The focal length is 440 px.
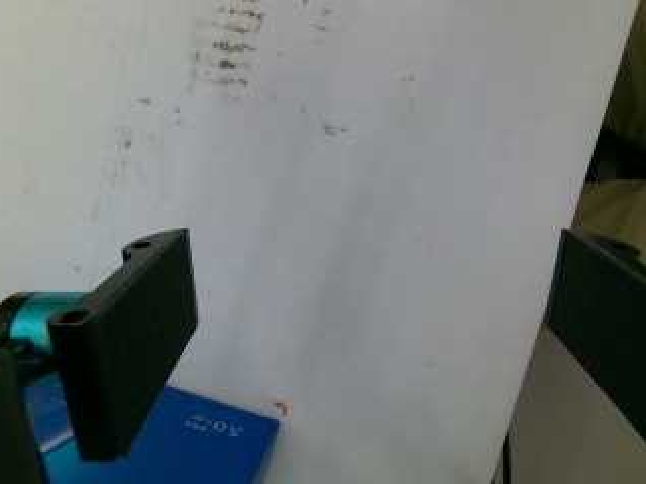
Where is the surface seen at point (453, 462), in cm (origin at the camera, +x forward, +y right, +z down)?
(28.3, 8.5, 14.4)

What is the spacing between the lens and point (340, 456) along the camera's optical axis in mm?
291

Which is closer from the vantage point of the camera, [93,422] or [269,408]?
[93,422]

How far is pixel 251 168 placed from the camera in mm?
289

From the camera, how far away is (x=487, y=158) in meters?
0.27

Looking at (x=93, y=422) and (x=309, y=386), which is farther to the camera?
(x=309, y=386)

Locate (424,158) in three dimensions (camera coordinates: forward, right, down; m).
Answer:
(0.276, 0.065, -0.053)

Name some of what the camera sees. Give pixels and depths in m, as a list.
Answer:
- blue box (198, 444): 0.257 m

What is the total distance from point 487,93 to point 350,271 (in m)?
0.14

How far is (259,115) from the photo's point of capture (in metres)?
0.29

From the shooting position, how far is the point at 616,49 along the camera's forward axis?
0.855 feet

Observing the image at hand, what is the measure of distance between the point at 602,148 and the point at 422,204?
0.32 meters

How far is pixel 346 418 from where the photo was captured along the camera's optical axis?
0.29 m

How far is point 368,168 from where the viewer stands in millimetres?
281

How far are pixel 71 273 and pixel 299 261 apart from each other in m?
0.16

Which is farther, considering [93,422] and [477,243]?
[477,243]

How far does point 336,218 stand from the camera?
284 mm

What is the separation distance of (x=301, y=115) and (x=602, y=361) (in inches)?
9.23
